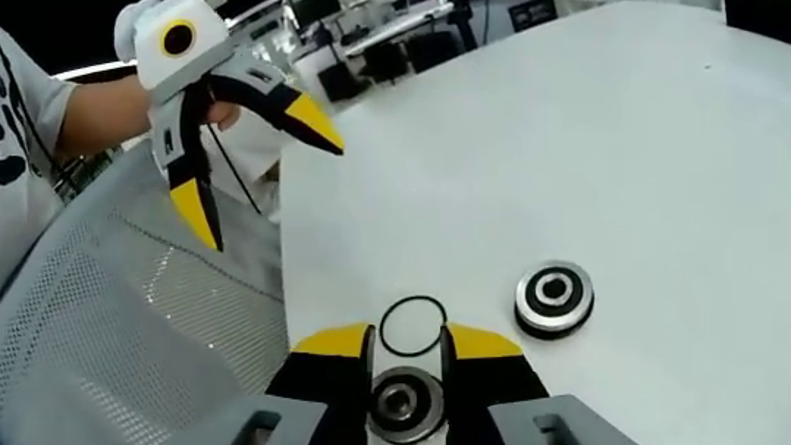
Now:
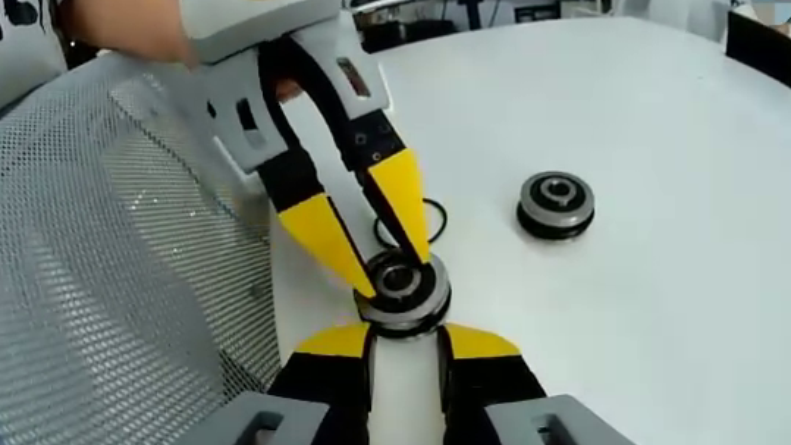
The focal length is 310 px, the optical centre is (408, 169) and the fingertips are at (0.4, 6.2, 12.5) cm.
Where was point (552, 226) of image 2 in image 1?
[551, 331]
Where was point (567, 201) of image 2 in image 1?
[564, 302]
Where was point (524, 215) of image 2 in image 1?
[522, 321]
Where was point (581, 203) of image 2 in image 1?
[579, 299]
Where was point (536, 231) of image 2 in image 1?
[536, 333]
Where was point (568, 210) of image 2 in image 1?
[566, 312]
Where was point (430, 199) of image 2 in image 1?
[431, 296]
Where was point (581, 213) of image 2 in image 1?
[580, 309]
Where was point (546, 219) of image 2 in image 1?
[545, 325]
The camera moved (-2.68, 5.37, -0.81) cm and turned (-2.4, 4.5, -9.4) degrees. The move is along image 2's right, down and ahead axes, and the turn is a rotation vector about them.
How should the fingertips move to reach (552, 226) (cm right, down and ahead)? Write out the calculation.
Same point in image 1: (551, 331)
Lens distortion: too large to triangulate
Depth by eye: about 13.9 cm
Right of the camera: about 7.1 cm
Down from the camera: about 2.8 cm
Offset = (right, down, depth) - fingertips = (7.1, 2.8, 13.9) - (0.4, 6.2, 12.5) = (6.7, -3.4, 1.4) cm
Would the fingertips close on that exact spot? no
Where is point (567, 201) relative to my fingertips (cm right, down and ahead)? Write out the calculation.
Same point in image 1: (564, 302)
Lens distortion: too large to triangulate
Depth by eye: about 14.2 cm
Right of the camera: about 8.1 cm
Down from the camera: about 1.7 cm
Offset = (right, down, depth) - fingertips = (8.1, 1.7, 14.2) - (0.4, 6.2, 12.5) = (7.7, -4.5, 1.7) cm
Would the fingertips close on that exact spot? no
